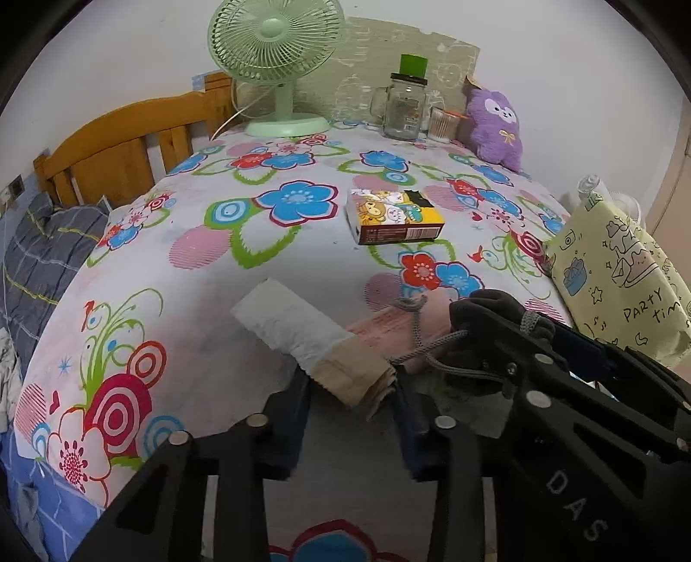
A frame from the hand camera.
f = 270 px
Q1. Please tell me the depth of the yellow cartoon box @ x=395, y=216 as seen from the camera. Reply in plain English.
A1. In this image, the depth of the yellow cartoon box @ x=395, y=216 is roughly 19.8 cm.

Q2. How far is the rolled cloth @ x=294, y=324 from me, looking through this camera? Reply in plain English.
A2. From the viewpoint of this photo, the rolled cloth @ x=294, y=324 is 11.8 cm away.

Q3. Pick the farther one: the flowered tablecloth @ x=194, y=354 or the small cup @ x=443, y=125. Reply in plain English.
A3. Seen from the camera, of the flowered tablecloth @ x=194, y=354 and the small cup @ x=443, y=125 the further one is the small cup.

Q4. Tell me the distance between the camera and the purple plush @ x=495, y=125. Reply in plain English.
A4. The z-distance from the camera to the purple plush @ x=495, y=125 is 41.7 cm.

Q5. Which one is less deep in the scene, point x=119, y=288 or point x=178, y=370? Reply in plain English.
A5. Comparing point x=119, y=288 and point x=178, y=370, the smaller distance from the camera belongs to point x=178, y=370.

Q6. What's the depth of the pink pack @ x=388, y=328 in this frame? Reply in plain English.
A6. The camera is separated from the pink pack @ x=388, y=328 by 14.4 cm.

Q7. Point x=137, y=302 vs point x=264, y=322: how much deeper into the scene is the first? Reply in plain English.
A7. The front-to-back separation from point x=264, y=322 back to point x=137, y=302 is 2.7 cm.

